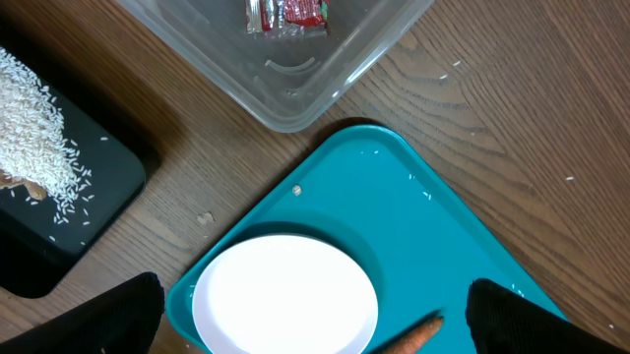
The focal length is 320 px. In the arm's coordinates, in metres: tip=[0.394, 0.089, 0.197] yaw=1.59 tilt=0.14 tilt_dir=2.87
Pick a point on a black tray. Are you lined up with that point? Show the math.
Black tray: at (37, 259)
Going straight down, the gripper lands at: (305, 144)
Gap right in the image ~ -0.263 m
Gap up in the image ~ -0.112 m
Image right, in the arm's axes = (cos(yaw), sin(yaw)) = (cos(1.59), sin(1.59)) = (-0.019, 1.000)
Image up, in the arm's axes = (-sin(yaw), cos(yaw)) = (-1.000, -0.019)
Move = gap right * image right + gap up * image up = -0.263 * (-0.019, 1.000) + (-0.112) * (-1.000, -0.019) = (0.117, -0.261) m
Goal = tip + move = (0.394, 0.089) + (0.117, -0.261) = (0.511, -0.172) m
Distance to move = sqrt(0.117**2 + (-0.261)**2) = 0.286 m
Lined up (within 0.02 m)? 0.286 >= 0.02, so no
